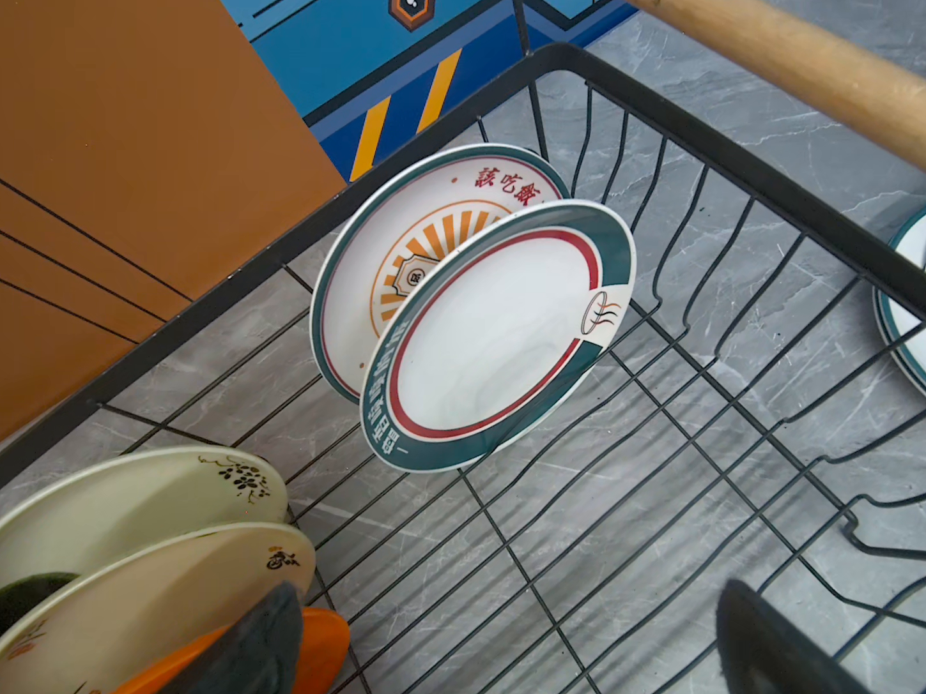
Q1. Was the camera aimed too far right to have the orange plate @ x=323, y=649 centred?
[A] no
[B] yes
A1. [B] yes

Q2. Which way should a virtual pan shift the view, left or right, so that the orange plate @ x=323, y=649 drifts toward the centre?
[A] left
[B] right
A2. [A] left

